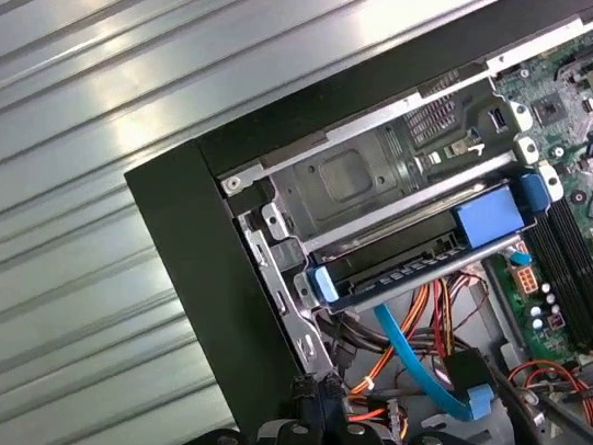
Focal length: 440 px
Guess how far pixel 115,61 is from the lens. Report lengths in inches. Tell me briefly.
It's about 14.0 inches away.
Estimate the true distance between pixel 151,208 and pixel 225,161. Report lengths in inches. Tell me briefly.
Approximately 1.5 inches.
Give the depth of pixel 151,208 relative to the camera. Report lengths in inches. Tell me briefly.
Maybe 7.3 inches.
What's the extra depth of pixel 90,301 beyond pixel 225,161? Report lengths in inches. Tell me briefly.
Pixel 90,301 is 6.9 inches farther back.
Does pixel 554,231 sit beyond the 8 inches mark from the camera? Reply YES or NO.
YES
